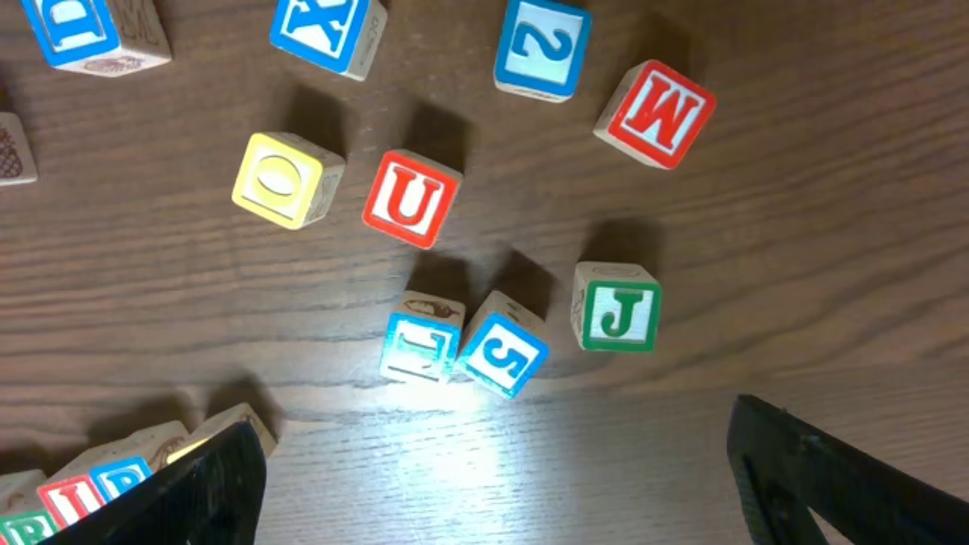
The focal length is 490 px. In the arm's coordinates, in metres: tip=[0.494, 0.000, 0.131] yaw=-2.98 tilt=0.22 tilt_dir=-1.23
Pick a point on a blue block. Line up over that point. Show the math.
Blue block: at (503, 355)
Going straight down, the gripper lands at: (493, 282)
Gap right in the image ≈ 0.005 m
Gap up in the image ≈ -0.023 m
Image right, in the arm's axes = (cos(yaw), sin(yaw)) = (cos(-2.98), sin(-2.98)) = (-0.987, -0.161)
Image up, in the arm's axes = (-sin(yaw), cos(yaw)) = (0.161, -0.987)
Move = gap right × image right + gap up × image up = 0.005 × (-0.987, -0.161) + (-0.023) × (0.161, -0.987) = (-0.009, 0.022) m
New position = tip + move = (0.494, 0.000) + (-0.009, 0.022) = (0.485, 0.022) m
Distance to move = √((-0.009)² + 0.022²) = 0.024 m
Already lined up (within 0.02 m)? 0.024 ≥ 0.02, so no
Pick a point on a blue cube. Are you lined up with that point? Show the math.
Blue cube: at (330, 35)
Going straight down, the gripper lands at: (493, 282)
Gap right in the image ≈ -0.058 m
Gap up in the image ≈ 0.100 m
Image right, in the arm's axes = (cos(yaw), sin(yaw)) = (cos(-2.98), sin(-2.98)) = (-0.987, -0.161)
Image up, in the arm's axes = (-sin(yaw), cos(yaw)) = (0.161, -0.987)
Move = gap right × image right + gap up × image up = -0.058 × (-0.987, -0.161) + 0.100 × (0.161, -0.987) = (0.073, -0.089) m
New position = tip + move = (0.494, 0.000) + (0.073, -0.089) = (0.567, -0.089) m
Distance to move = √(0.073² + (-0.089)²) = 0.115 m
Lined up (within 0.02 m)? 0.115 ≥ 0.02, so no
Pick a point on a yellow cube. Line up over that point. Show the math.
Yellow cube: at (291, 173)
Going straight down, the gripper lands at: (493, 282)
Gap right in the image ≈ -0.077 m
Gap up in the image ≈ 0.051 m
Image right, in the arm's axes = (cos(yaw), sin(yaw)) = (cos(-2.98), sin(-2.98)) = (-0.987, -0.161)
Image up, in the arm's axes = (-sin(yaw), cos(yaw)) = (0.161, -0.987)
Move = gap right × image right + gap up × image up = -0.077 × (-0.987, -0.161) + 0.051 × (0.161, -0.987) = (0.084, -0.038) m
New position = tip + move = (0.494, 0.000) + (0.084, -0.038) = (0.578, -0.038) m
Distance to move = √(0.084² + (-0.038)²) = 0.092 m
Already lined up (within 0.02 m)? 0.092 ≥ 0.02, so no
